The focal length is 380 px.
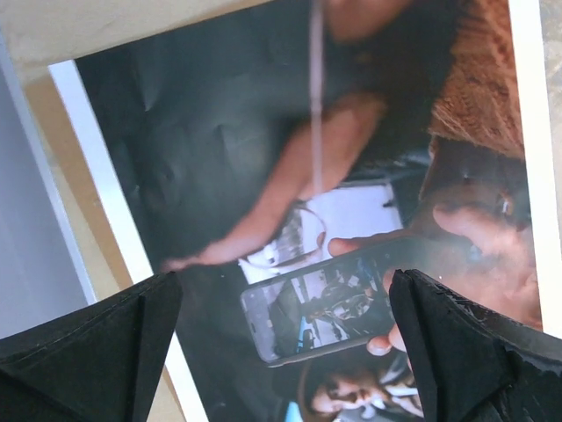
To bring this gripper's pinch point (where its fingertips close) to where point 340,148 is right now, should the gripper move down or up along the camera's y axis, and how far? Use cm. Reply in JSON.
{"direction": "up", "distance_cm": 6.7}

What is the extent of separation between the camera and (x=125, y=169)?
0.871 feet

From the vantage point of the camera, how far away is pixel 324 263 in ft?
0.867

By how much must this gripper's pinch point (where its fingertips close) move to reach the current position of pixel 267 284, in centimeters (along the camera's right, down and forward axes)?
(-1.3, 2.6, 12.6)

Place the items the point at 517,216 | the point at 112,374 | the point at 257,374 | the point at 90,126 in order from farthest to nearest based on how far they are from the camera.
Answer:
the point at 257,374 → the point at 90,126 → the point at 517,216 → the point at 112,374

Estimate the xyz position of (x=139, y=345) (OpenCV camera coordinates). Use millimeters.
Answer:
(-42, 40, 114)

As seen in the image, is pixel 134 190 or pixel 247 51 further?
pixel 134 190

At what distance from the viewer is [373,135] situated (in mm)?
238

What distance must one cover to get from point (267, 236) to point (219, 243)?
3.5 centimetres

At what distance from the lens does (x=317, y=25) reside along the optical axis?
227mm

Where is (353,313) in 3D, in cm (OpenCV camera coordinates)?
(5.3, 7.5, 27.1)

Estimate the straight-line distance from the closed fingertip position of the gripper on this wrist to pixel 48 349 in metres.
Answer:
0.086

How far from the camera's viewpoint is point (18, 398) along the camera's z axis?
0.069 meters

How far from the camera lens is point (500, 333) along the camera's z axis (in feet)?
0.260

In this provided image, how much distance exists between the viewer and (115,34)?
245 mm

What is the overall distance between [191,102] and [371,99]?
0.378ft

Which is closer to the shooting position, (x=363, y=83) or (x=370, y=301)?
(x=363, y=83)

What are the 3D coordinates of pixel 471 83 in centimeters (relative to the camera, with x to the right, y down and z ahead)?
(11.6, -7.7, 22.1)

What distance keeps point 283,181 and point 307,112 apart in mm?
48

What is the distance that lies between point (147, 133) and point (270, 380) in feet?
0.667

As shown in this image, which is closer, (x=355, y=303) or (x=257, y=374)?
(x=355, y=303)

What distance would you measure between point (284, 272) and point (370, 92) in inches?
5.29

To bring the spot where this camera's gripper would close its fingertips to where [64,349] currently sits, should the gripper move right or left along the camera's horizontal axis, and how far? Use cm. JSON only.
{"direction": "left", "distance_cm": 4.8}

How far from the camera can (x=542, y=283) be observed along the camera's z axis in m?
0.247

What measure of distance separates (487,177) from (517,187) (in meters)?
0.021

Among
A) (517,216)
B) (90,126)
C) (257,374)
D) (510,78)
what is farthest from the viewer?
(257,374)

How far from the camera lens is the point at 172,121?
0.253 meters
